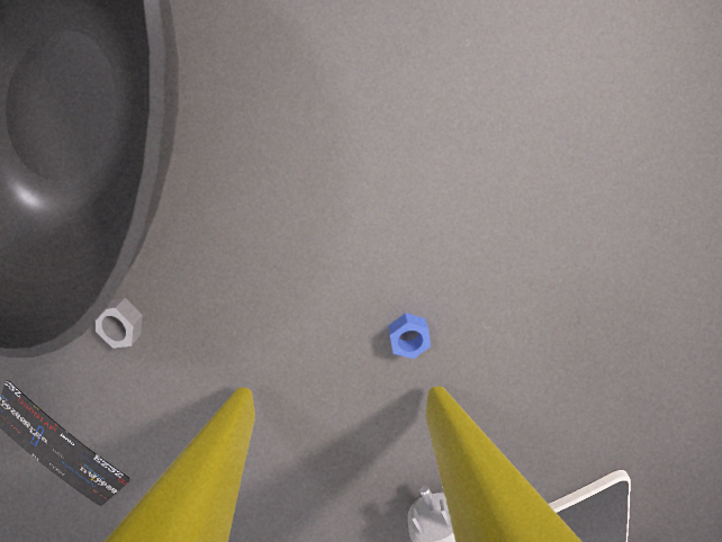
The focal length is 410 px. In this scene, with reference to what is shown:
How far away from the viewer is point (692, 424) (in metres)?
0.173

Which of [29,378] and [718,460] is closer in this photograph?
[29,378]

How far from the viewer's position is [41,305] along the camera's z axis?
96mm

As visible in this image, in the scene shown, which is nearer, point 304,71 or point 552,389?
point 304,71

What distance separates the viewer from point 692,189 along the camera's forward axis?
0.397ft

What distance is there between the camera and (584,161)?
0.387 feet

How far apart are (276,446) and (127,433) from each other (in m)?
0.073

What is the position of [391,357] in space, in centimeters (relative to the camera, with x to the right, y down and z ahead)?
(1.1, 3.1, 14.5)

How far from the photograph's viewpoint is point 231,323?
13.8 cm

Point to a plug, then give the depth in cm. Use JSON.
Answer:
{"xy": [432, 527], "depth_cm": 15.6}

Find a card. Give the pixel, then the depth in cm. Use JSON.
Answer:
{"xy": [56, 446], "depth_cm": 16.7}

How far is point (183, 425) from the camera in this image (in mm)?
158

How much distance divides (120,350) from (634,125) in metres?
0.209

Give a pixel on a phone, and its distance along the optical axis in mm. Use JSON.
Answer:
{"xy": [599, 516], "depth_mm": 188}

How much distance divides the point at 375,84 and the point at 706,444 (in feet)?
0.945

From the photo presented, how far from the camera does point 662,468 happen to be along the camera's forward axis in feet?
0.616

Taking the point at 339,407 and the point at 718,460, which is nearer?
the point at 339,407

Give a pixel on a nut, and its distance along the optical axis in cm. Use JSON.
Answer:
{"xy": [413, 344], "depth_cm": 13.9}

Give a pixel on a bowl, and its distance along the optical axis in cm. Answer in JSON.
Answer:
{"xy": [50, 148], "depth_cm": 10.7}

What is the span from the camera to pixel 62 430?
0.529 ft

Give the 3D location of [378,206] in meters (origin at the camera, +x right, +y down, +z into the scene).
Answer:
(0.005, -0.020, 0.123)

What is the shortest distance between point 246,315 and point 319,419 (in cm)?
5.4
